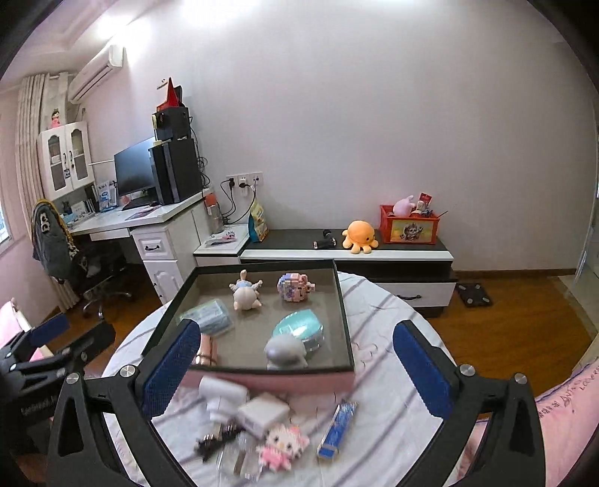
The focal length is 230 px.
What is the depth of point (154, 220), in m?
1.033
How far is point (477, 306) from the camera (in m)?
1.189
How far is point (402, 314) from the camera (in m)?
0.352
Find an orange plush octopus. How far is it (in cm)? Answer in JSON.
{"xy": [359, 232], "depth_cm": 115.6}
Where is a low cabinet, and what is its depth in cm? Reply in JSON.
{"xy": [374, 255], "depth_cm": 113.4}
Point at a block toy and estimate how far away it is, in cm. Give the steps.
Position in the image: (294, 287)
Endpoints: (277, 287), (315, 287)
Span in the image = 315 - 277 = 38 px
True span ≈ 6.6 cm
Distance from the camera = focal length * true span / span in the image = 230 * 6.6 / 38 = 39.9 cm
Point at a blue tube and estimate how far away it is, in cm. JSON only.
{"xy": [337, 429], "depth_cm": 19.5}
